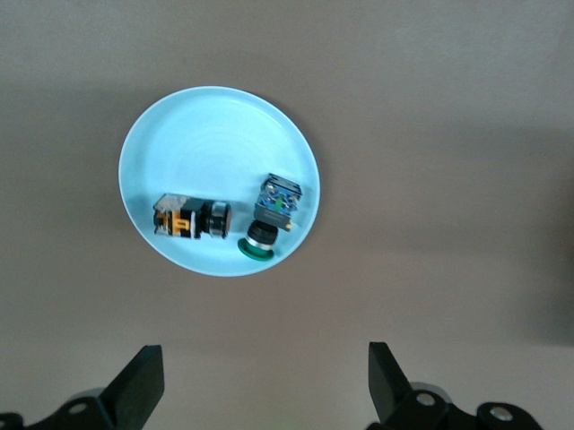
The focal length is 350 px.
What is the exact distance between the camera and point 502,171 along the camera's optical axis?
33.4cm

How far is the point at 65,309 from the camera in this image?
401mm

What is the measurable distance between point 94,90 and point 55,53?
40 millimetres

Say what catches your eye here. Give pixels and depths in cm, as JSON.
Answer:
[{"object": "light blue plate", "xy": [207, 144], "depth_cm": 32.2}, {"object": "orange switch", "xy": [190, 219], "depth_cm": 31.4}, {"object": "blue-and-green switch", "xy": [272, 215], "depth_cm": 31.9}]

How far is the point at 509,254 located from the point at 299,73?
291 millimetres

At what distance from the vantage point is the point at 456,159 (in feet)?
1.080

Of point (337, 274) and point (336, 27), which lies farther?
point (337, 274)

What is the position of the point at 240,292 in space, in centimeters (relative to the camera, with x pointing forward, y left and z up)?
(39.1, 5.5, -8.3)

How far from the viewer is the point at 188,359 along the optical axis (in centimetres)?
43.2

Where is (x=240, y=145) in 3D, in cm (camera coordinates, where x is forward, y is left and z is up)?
(32.3, 4.5, 6.8)

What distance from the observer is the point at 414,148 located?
325 mm

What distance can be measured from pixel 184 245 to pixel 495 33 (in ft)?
1.119

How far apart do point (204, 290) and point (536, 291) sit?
37.7 centimetres

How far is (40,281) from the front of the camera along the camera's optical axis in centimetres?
38.5

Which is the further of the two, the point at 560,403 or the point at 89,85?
the point at 560,403

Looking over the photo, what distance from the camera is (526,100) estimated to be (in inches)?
12.10

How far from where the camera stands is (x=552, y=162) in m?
0.330
